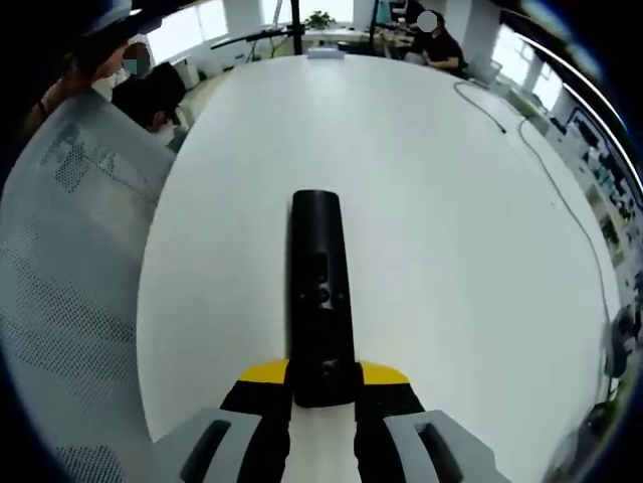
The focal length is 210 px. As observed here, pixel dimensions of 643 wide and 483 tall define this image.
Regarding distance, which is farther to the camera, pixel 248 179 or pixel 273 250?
pixel 248 179

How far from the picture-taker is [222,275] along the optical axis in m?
0.145

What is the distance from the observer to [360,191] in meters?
0.177

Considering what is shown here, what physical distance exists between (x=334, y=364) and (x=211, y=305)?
0.094 meters

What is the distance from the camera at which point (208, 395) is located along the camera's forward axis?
0.356ft

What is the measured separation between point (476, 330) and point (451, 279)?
4.7 cm

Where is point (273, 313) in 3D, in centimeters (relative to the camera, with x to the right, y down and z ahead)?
(-3.2, 3.5, 13.5)

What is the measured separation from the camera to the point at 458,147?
0.221m

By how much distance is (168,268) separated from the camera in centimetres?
14.7

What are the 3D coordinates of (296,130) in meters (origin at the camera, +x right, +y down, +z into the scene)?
(-0.030, -0.155, 0.220)

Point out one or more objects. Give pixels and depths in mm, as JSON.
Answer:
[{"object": "smooth white desk", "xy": [452, 253], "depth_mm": 153}]

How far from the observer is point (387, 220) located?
165mm

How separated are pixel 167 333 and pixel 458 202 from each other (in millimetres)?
285

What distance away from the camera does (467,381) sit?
0.362 feet

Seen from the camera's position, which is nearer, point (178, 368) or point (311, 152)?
point (178, 368)

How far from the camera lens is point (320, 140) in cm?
21.0

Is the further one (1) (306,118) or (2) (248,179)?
(1) (306,118)

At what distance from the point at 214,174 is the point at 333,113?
0.578 ft
